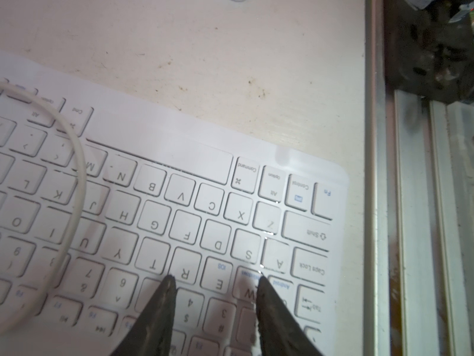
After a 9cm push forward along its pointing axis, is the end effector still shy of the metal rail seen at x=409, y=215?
no
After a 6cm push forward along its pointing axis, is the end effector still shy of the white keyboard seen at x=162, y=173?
no
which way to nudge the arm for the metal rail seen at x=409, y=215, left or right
right
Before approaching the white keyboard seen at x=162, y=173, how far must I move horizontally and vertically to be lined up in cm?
left by 2.9cm, up by 3.9cm
